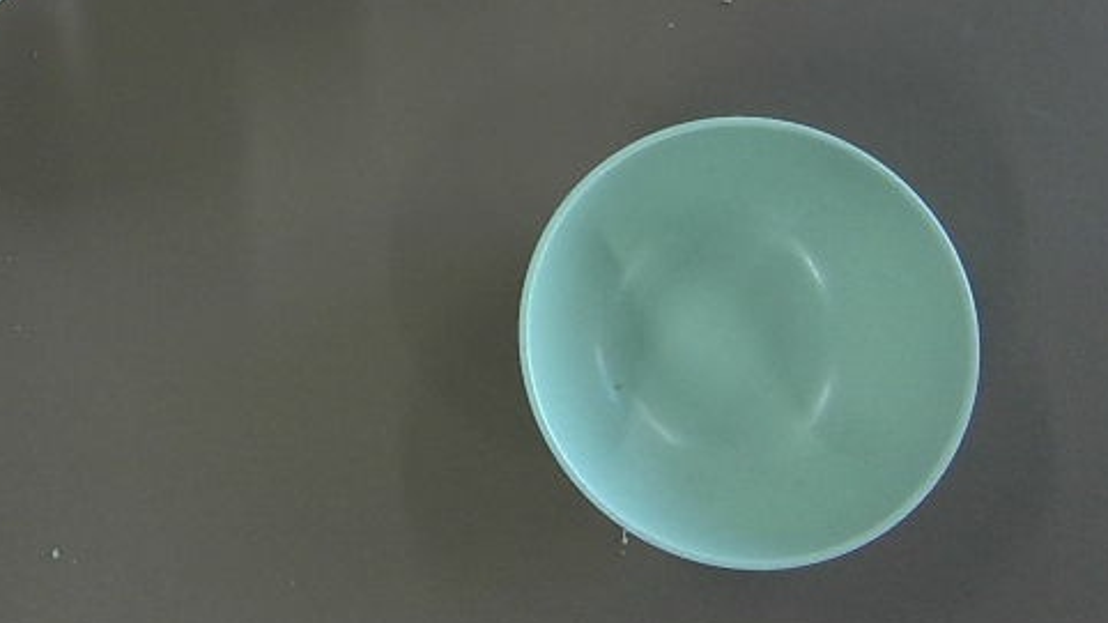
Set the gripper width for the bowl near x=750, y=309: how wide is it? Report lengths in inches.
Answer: My estimate is 5.3 inches.
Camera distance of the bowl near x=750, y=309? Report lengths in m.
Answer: Approximately 0.372 meters.
